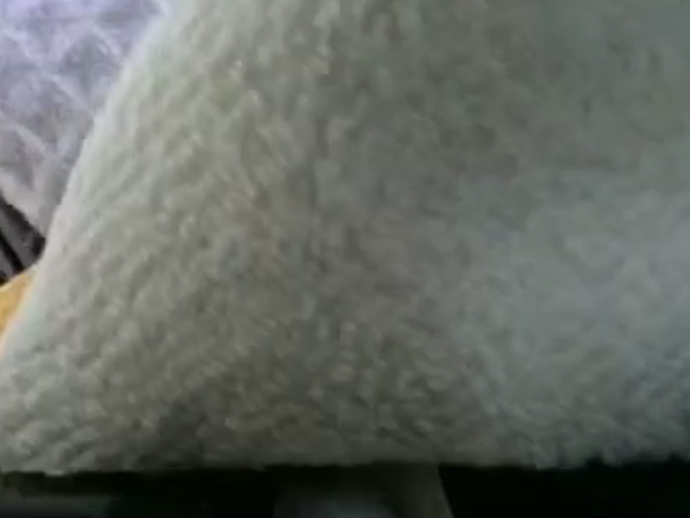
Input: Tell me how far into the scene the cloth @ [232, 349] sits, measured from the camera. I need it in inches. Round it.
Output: ~2 in
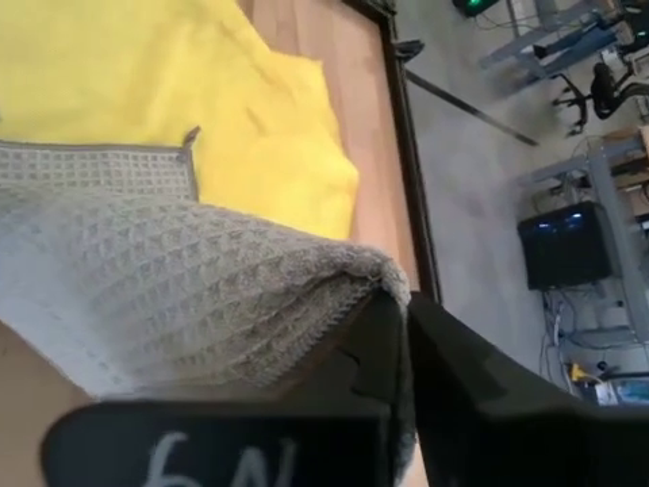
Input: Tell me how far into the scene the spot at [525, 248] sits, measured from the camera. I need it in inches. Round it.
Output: ~110 in
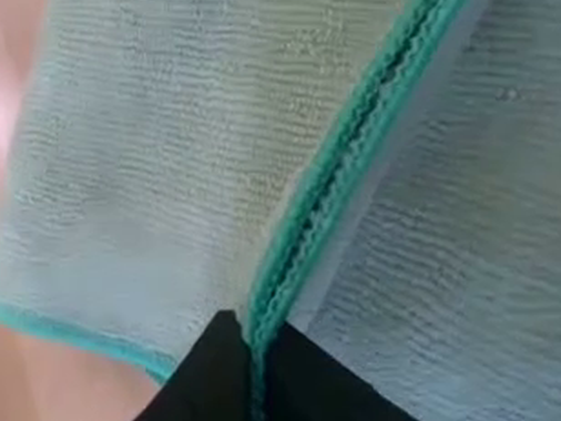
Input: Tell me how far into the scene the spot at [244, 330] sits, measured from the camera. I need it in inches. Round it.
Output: ~4 in
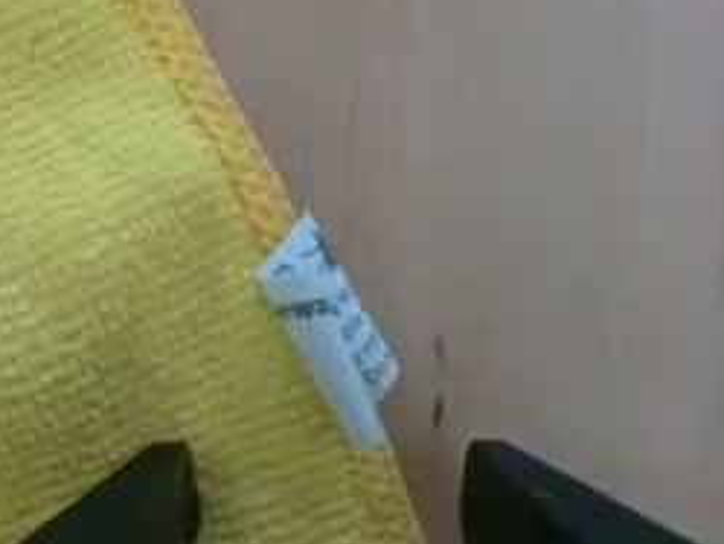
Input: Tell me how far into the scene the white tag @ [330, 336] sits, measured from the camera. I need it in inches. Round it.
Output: ~4 in
